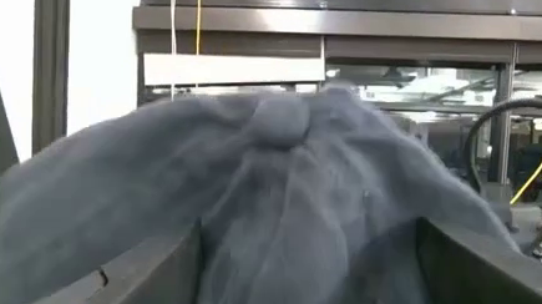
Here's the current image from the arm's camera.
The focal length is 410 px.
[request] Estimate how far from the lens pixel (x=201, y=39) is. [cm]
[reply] About 405.5 cm
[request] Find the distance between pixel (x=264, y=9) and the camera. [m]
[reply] About 3.897 m
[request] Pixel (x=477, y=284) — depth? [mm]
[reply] About 78 mm
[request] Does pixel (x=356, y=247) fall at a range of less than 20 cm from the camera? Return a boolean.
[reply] True
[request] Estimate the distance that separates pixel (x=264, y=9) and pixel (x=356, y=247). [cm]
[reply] About 404.5 cm
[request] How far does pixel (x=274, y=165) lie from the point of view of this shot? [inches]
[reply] About 4.1 in
